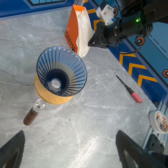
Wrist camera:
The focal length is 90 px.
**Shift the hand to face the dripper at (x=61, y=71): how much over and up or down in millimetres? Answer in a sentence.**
Relative to where the gripper currently aims, the dripper at (x=61, y=71) lies 20 mm left and 9 mm up.

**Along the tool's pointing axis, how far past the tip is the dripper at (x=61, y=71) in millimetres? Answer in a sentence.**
The dripper at (x=61, y=71) lies ahead of the gripper tips, along the gripper axis, by 151 mm.

